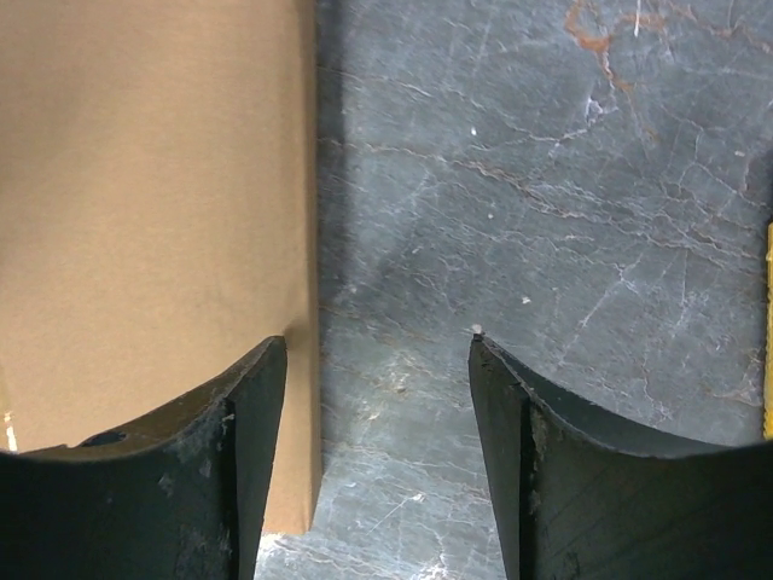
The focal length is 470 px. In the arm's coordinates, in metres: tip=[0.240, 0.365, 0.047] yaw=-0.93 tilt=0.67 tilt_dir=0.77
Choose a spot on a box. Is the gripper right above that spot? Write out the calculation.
Box: pixel (160, 222)
Spot straight below the gripper: (386, 320)
Offset right in the image ≈ -0.067 m
Offset up in the image ≈ 0.040 m
Image right, in the arm's axes = (cos(yaw), sin(yaw)) = (cos(-0.93), sin(-0.93)) = (0.598, -0.802)
Image up, in the arm's axes = (-sin(yaw), cos(yaw)) = (0.802, 0.598)
Move = offset right × image right + offset up × image up = -0.067 × (0.598, -0.802) + 0.040 × (0.802, 0.598) = (-0.008, 0.078) m
New position = tip + move = (0.240, 0.365) + (-0.008, 0.078) = (0.232, 0.443) m
Distance to move = √((-0.008)² + 0.078²) = 0.078 m
Lined up (within 0.02 m)? 0.078 ≥ 0.02, so no
